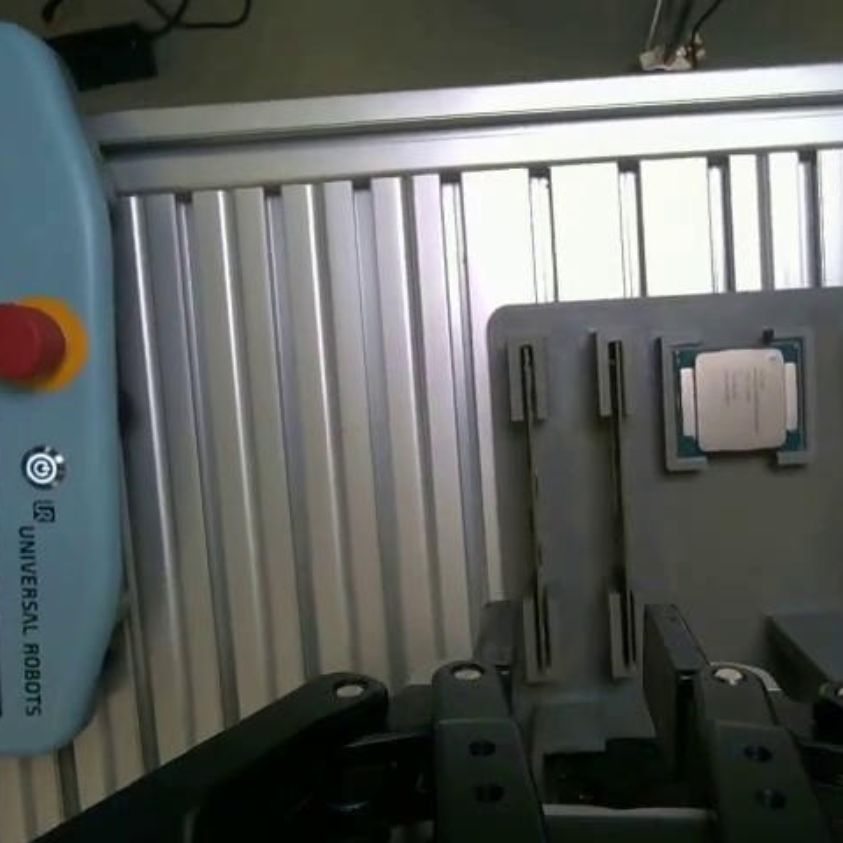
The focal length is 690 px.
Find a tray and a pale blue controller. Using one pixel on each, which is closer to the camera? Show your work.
Tray: pixel (733, 562), depth ~ 30.7 cm
Pale blue controller: pixel (30, 174), depth ~ 26.7 cm
Comparison: 26.7 < 30.7
Closer: pale blue controller
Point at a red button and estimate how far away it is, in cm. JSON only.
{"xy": [16, 339], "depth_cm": 25.2}
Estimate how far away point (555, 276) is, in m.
0.311
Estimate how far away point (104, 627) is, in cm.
28.3
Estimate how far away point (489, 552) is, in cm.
31.4
